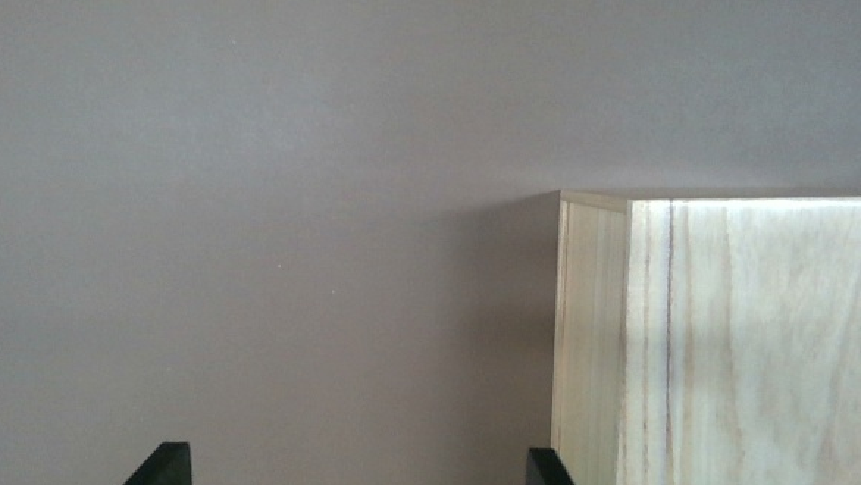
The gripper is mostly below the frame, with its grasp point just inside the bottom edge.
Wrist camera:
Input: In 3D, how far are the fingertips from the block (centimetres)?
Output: 36.1 cm.
